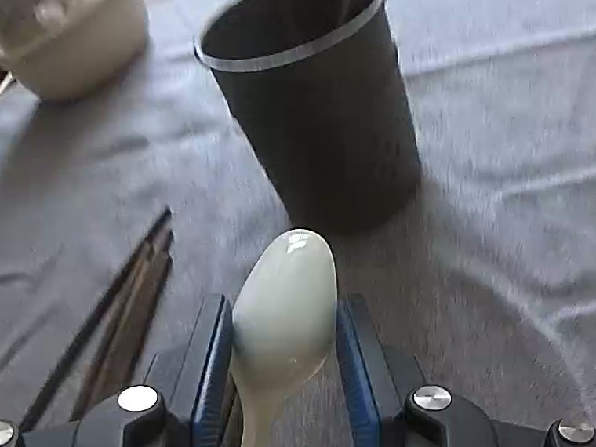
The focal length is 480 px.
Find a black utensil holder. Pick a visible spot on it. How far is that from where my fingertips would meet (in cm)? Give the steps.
Where the fingertips would meet: at (282, 313), depth ~ 12.9 cm
Black utensil holder: at (316, 114), depth ~ 17.6 cm
Forward = object depth - fingertip depth = 17.6 - 12.9 = 4.7 cm
Right of the fingertips ~ 1.3 cm
Down from the fingertips ~ -6.1 cm
Total distance = sqrt(forward**2 + right**2 + down**2) = sqrt(4.7**2 + 1.3**2 + (-6.1)**2) = 7.8 cm
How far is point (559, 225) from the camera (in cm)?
18.6
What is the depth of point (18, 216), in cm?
34.7
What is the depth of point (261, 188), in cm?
26.9
